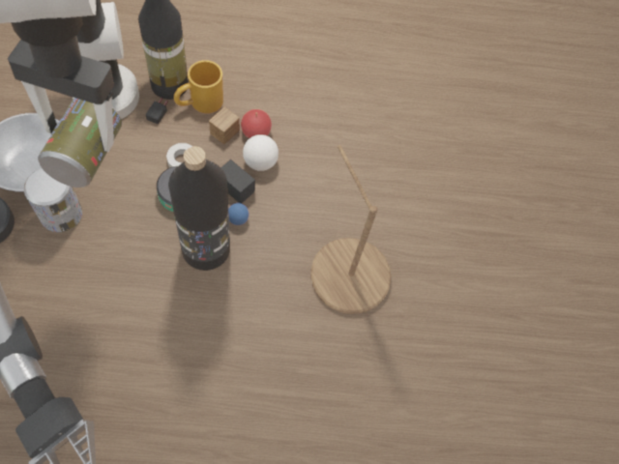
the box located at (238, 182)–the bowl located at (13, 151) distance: 0.43 m
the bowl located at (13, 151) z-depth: 1.30 m
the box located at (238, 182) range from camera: 1.26 m
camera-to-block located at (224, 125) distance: 1.32 m
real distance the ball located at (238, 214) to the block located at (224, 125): 0.19 m
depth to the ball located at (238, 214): 1.24 m
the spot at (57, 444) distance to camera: 0.96 m
